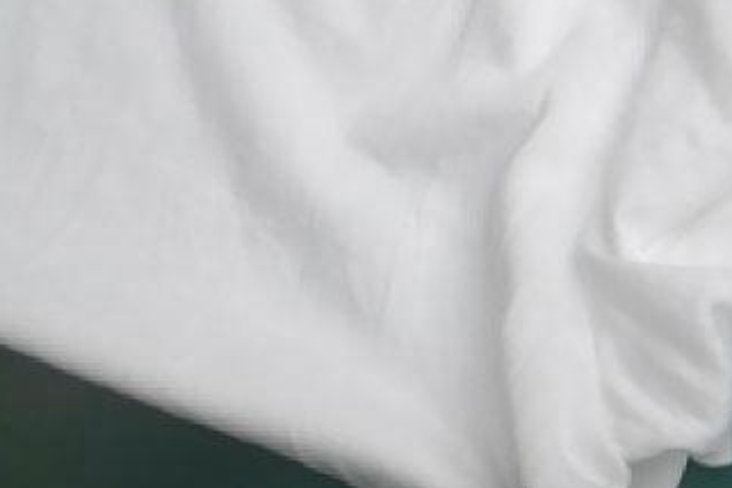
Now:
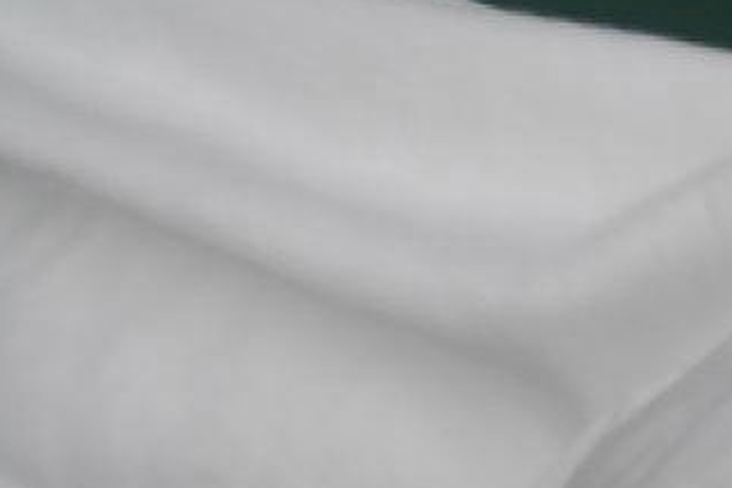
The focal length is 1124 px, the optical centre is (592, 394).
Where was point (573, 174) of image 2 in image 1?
out of view
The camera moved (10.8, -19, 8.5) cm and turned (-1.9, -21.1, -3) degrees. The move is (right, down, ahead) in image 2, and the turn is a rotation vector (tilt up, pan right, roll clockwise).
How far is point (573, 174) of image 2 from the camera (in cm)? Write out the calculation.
In image 1: out of view, so can't triangulate
Depth ≈ 15.8 cm
